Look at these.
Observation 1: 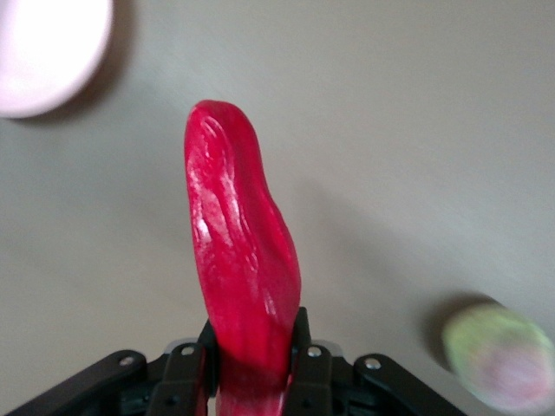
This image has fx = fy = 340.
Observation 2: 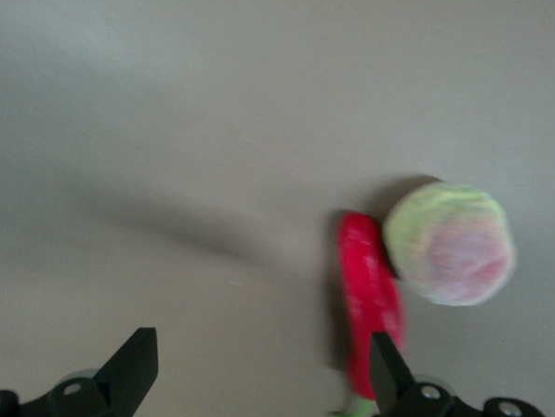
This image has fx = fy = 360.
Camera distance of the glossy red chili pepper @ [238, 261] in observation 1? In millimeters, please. About 112 mm.
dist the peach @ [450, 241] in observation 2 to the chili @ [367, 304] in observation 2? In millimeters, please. About 74 mm.
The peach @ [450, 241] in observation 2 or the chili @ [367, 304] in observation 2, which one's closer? The peach.
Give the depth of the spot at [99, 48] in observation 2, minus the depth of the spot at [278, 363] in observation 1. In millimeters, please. 113 mm.
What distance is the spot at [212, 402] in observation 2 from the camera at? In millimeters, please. About 287 mm.
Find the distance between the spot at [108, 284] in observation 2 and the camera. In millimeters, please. About 264 mm.
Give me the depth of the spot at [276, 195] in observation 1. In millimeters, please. About 312 mm.
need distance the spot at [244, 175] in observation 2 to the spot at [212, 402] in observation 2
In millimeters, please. About 185 mm.
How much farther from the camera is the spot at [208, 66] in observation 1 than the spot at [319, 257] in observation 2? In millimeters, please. 41 mm.
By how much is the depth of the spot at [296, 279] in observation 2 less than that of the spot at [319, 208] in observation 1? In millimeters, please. 42 mm.
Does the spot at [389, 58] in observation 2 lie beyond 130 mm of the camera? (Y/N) Y.
